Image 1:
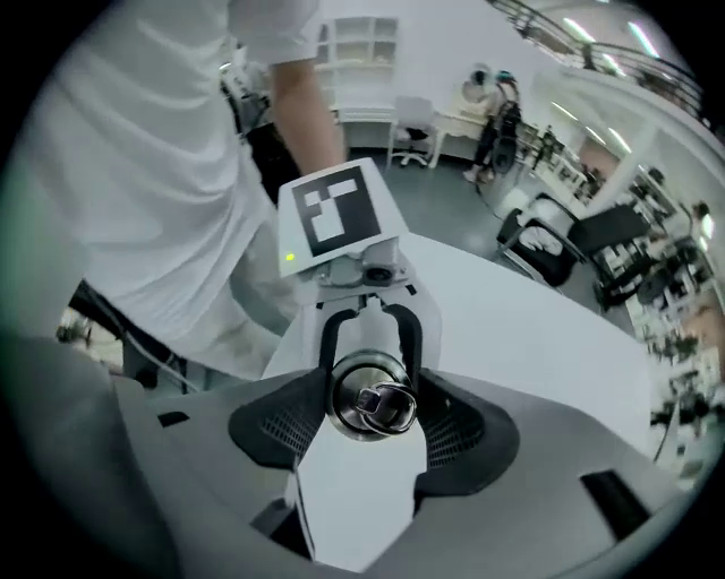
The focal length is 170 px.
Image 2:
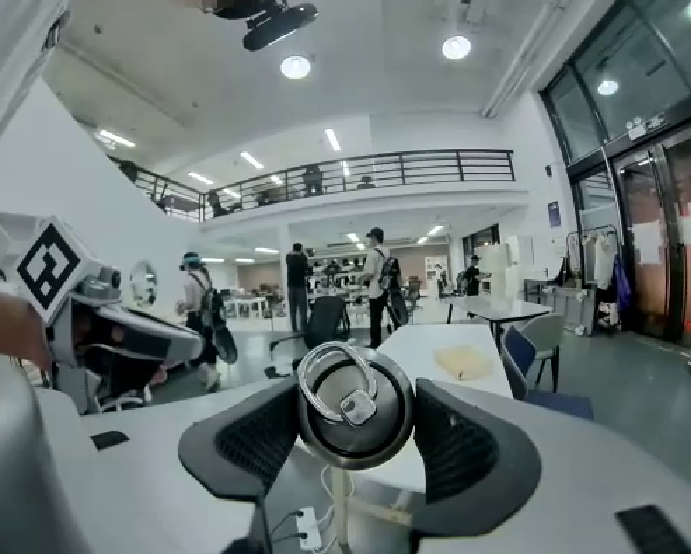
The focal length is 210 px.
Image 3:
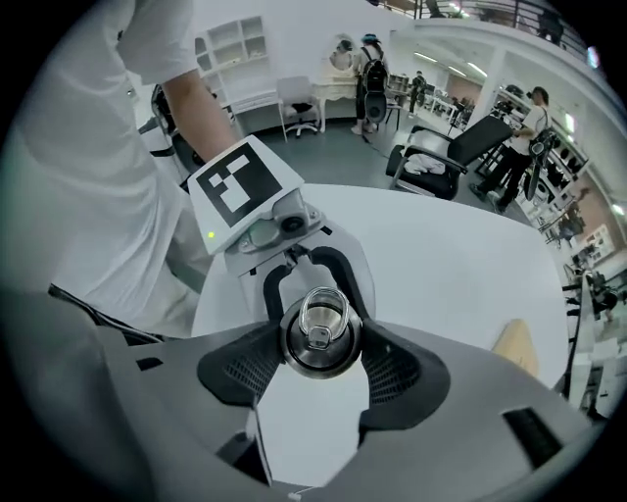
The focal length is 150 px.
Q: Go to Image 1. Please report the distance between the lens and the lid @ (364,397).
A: 8.2cm
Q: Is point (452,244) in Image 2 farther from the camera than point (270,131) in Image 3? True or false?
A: true
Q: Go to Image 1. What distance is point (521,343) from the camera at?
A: 23.1cm
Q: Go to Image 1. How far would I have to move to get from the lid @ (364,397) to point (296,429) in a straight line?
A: 3.9cm
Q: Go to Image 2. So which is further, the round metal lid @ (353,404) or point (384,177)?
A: point (384,177)
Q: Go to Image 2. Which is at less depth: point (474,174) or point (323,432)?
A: point (323,432)
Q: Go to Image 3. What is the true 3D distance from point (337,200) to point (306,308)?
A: 25.8cm
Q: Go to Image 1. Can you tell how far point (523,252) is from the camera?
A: 76.9cm
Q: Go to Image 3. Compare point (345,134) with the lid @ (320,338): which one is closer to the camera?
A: the lid @ (320,338)
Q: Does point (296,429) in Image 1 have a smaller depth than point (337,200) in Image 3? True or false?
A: true
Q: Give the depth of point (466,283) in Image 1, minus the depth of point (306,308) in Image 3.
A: 19.6cm
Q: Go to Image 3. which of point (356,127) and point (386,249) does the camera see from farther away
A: point (356,127)
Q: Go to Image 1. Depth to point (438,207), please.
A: 162.1cm
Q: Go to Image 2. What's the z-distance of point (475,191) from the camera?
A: 385.0cm
